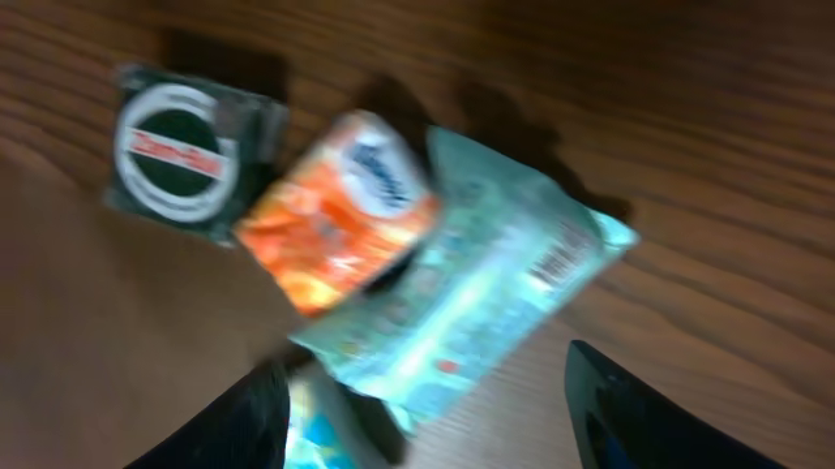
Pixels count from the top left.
### Depth comparison between the teal packet @ (471, 300) and the green tin @ (189, 149): which is farther?
The green tin.

### How wide does the hand have to open to take the orange packet @ (332, 214) (cm)? No need to be exact.
7 centimeters.

